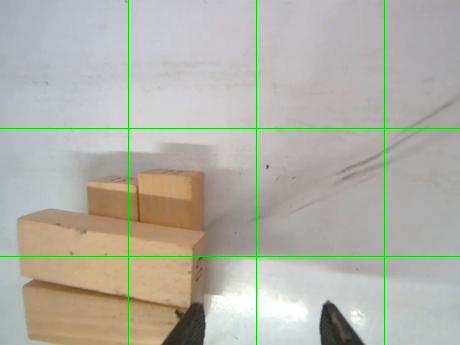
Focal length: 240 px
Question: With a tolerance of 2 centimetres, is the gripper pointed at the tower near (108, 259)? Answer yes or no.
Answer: no

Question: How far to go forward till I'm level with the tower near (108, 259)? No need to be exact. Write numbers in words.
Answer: one centimetre

